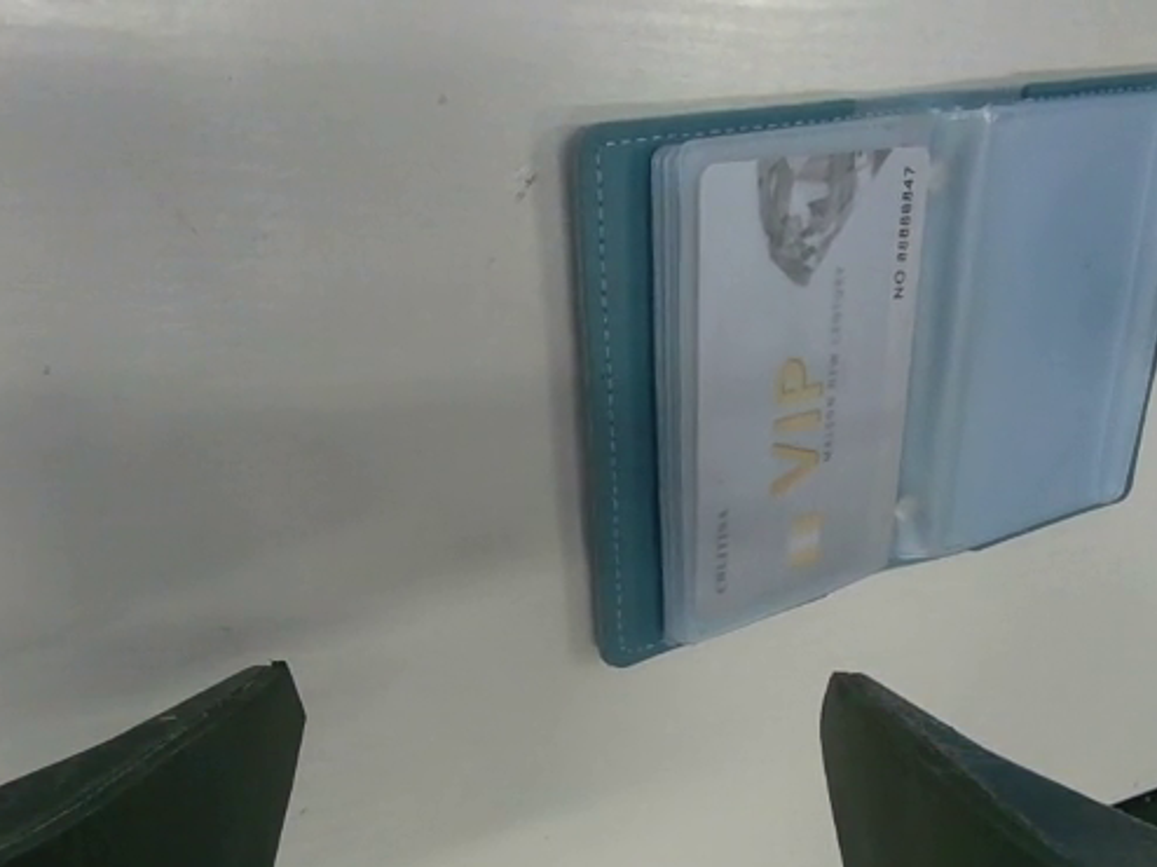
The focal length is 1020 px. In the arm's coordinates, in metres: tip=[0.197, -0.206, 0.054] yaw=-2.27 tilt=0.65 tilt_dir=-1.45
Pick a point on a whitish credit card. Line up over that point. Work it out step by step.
Whitish credit card: pixel (811, 221)
Spot straight below the gripper: (451, 565)
Offset right in the picture ~ 0.067 m
Offset up in the picture ~ 0.059 m
Picture right, in the arm's axes = (cos(yaw), sin(yaw)) = (cos(-2.27), sin(-2.27)) = (-0.644, -0.765)
Picture up, in the arm's axes = (-sin(yaw), cos(yaw)) = (0.765, -0.644)
Move = offset right * picture right + offset up * picture up = 0.067 * (-0.644, -0.765) + 0.059 * (0.765, -0.644) = (0.002, -0.089) m
Target = tip + move = (0.197, -0.206) + (0.002, -0.089) = (0.199, -0.295) m
Distance to move = sqrt(0.002**2 + (-0.089)**2) = 0.089 m
Lined up before moving (within 0.02 m)? 0.089 >= 0.02, so no
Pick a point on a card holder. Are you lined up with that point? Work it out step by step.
Card holder: pixel (888, 282)
Spot straight below the gripper: (451, 565)
Offset right in the picture ~ 0.089 m
Offset up in the picture ~ 0.047 m
Picture right, in the arm's axes = (cos(yaw), sin(yaw)) = (cos(-2.27), sin(-2.27)) = (-0.644, -0.765)
Picture up, in the arm's axes = (-sin(yaw), cos(yaw)) = (0.765, -0.644)
Move = offset right * picture right + offset up * picture up = 0.089 * (-0.644, -0.765) + 0.047 * (0.765, -0.644) = (-0.021, -0.098) m
Target = tip + move = (0.197, -0.206) + (-0.021, -0.098) = (0.176, -0.304) m
Distance to move = sqrt((-0.021)**2 + (-0.098)**2) = 0.100 m
Lined up (within 0.02 m)? 0.100 >= 0.02, so no
